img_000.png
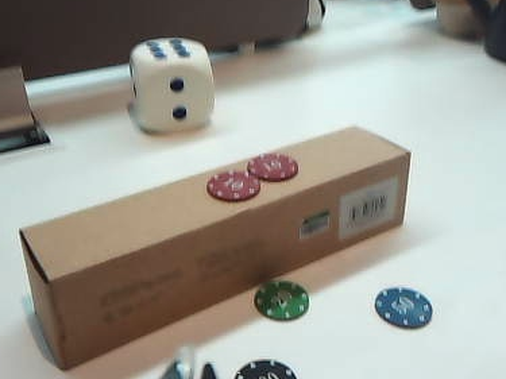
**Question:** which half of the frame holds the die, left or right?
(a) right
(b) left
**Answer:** (b)

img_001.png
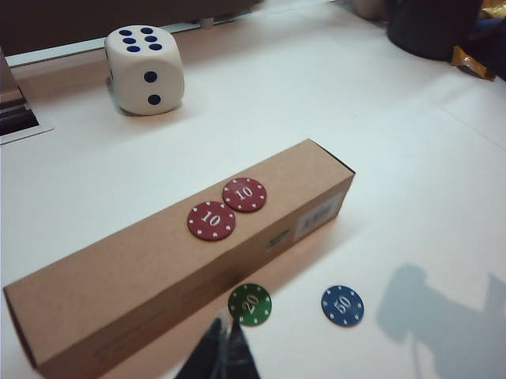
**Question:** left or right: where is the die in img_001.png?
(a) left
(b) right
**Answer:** (a)

